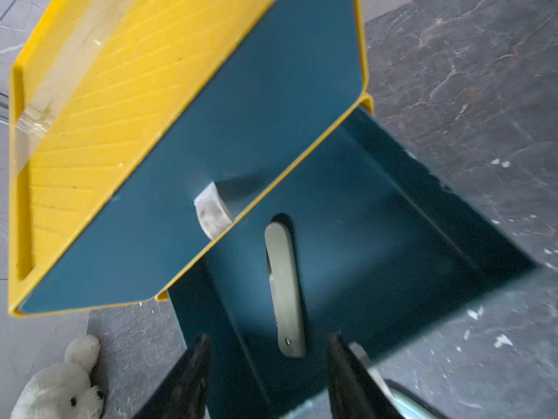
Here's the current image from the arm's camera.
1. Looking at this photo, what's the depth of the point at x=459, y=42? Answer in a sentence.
The distance from the camera to the point at x=459, y=42 is 26.1 cm.
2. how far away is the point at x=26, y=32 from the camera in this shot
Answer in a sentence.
From the viewpoint of this photo, the point at x=26, y=32 is 31.3 cm away.
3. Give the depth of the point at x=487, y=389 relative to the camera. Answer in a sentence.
The distance between the lens and the point at x=487, y=389 is 19.4 cm.
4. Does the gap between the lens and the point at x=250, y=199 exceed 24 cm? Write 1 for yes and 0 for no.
0
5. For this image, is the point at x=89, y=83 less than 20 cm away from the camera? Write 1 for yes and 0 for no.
1
